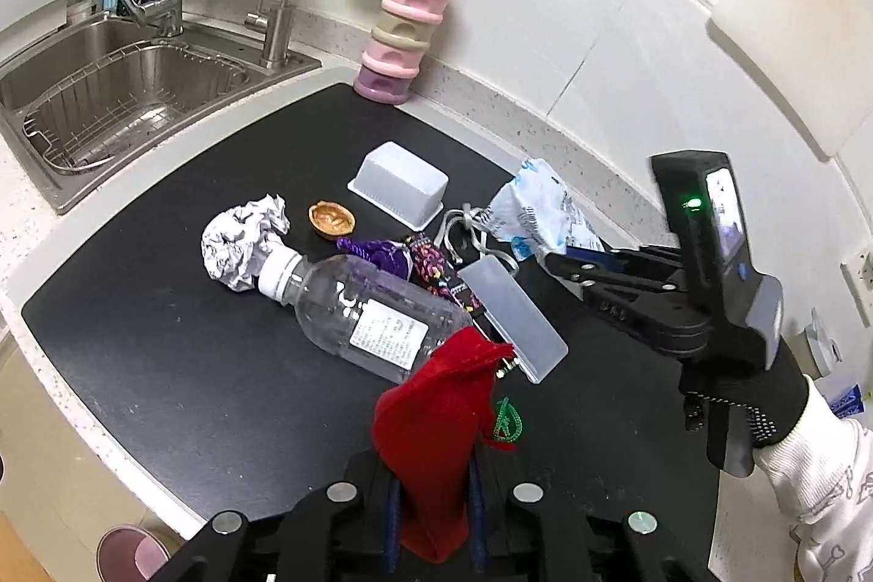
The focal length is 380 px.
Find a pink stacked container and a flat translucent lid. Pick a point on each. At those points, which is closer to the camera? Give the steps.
Pink stacked container: at (406, 38), depth: about 33.5 cm
Flat translucent lid: at (516, 319), depth: about 29.2 cm
Comparison: 29.2 < 33.5
Closer to the camera: flat translucent lid
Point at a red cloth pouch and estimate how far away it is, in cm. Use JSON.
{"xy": [437, 423], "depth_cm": 8.9}
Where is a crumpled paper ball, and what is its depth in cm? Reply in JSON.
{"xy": [241, 239], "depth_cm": 20.8}
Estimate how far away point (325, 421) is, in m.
0.214
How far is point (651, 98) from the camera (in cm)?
33.4
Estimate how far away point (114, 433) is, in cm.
15.8
